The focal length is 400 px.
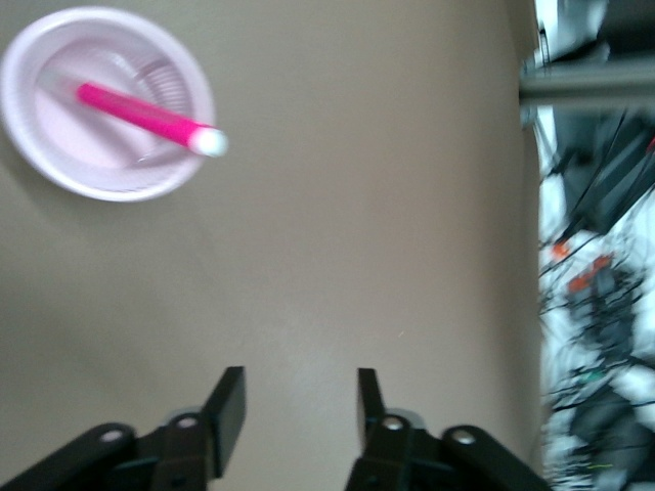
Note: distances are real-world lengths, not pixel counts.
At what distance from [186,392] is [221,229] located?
6.17 inches

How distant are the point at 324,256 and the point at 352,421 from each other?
23.2 centimetres

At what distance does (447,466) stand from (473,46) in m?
0.467

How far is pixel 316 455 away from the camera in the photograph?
480mm

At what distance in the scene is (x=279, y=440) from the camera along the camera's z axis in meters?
0.442

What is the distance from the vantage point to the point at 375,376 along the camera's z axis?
146 millimetres

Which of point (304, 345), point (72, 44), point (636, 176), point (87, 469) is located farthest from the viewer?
point (636, 176)

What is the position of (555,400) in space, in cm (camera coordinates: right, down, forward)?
(47.1, 32.1, 82.1)

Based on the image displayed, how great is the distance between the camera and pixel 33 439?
0.308 metres

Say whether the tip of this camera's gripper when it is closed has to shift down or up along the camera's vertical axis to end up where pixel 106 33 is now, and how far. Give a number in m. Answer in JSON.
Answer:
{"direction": "up", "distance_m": 0.173}

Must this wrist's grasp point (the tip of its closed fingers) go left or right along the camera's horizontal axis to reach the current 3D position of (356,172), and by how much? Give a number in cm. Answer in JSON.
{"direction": "right", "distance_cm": 3.8}

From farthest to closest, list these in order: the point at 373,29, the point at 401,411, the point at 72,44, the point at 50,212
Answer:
the point at 401,411 > the point at 373,29 > the point at 50,212 > the point at 72,44

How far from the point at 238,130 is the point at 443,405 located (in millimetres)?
501

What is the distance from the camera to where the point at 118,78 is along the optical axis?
0.903ft

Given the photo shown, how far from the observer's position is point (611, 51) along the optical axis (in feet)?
1.624

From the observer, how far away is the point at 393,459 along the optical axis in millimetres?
96

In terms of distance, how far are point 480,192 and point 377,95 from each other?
0.210 m

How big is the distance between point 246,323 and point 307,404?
5.42 inches

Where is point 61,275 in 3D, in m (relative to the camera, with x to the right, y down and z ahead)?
(-0.199, 0.021, 0.291)

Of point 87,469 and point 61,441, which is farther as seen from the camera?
point 61,441

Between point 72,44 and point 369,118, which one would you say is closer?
point 72,44

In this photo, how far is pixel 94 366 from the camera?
0.318m

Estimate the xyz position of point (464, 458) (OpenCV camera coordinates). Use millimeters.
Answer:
(34, 53, 99)

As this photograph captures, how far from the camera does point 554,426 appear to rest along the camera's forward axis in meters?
0.850

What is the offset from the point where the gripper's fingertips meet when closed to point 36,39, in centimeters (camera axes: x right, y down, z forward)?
(-12.1, -15.3, 1.2)

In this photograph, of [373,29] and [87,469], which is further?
[373,29]

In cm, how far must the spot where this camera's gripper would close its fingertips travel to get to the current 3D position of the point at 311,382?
29.7
